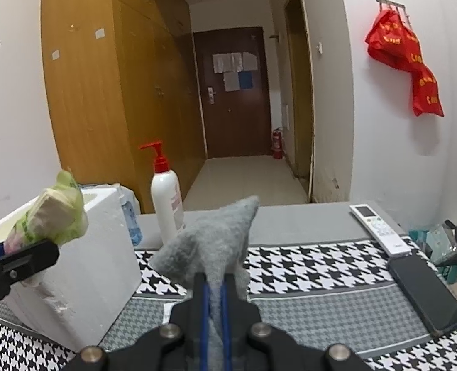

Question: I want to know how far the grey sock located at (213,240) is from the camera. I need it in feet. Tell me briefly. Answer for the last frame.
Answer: Maybe 0.4 ft.

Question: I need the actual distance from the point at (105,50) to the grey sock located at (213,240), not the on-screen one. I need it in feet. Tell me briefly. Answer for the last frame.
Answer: About 5.1 ft apart.

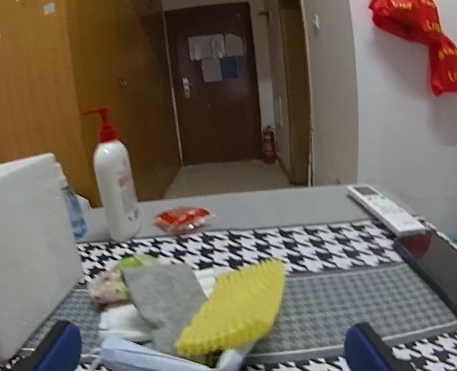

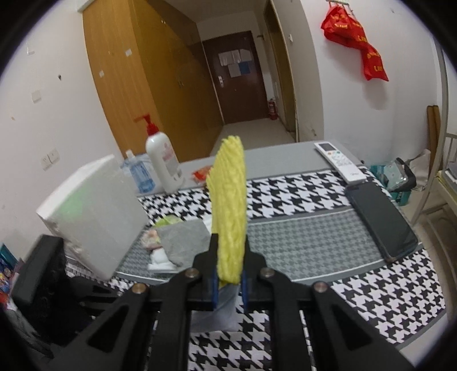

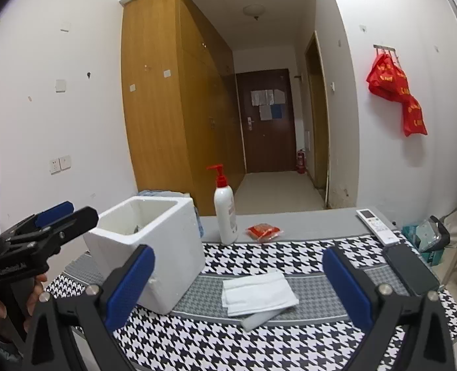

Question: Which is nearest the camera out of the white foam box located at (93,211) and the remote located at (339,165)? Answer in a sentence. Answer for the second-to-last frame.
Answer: The closer one is the white foam box.

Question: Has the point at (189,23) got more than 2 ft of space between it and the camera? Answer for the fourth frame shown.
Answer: Yes

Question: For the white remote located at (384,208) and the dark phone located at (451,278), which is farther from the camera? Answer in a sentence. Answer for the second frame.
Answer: The white remote is the more distant one.

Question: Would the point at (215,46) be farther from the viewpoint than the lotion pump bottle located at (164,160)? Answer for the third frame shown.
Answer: Yes

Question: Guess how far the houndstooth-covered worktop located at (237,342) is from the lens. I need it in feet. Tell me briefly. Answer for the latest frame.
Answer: About 0.8 ft.

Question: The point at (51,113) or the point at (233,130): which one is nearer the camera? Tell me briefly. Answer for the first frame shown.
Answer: Should be the point at (51,113).

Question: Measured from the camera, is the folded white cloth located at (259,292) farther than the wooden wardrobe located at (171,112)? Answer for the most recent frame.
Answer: No

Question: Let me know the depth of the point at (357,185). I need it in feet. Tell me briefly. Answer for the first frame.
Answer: 4.3 ft from the camera.

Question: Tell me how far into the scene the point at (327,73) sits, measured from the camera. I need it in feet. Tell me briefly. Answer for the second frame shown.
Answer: 5.3 ft.

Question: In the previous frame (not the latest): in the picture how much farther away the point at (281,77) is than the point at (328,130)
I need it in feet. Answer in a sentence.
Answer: I'd say 3.3 ft.

